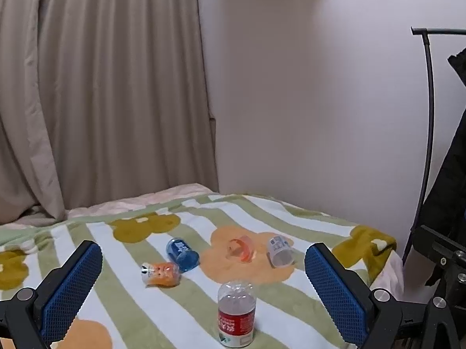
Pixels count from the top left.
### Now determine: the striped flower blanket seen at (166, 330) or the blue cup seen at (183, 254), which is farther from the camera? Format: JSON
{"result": "blue cup"}

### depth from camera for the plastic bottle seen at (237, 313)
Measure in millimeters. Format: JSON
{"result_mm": 344}

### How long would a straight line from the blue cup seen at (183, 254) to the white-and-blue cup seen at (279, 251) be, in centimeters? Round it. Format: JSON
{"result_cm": 25}

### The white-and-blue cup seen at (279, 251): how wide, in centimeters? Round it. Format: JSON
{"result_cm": 6}

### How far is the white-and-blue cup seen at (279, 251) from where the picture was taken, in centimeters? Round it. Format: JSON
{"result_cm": 57}

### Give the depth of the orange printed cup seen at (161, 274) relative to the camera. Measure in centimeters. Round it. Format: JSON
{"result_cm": 55}

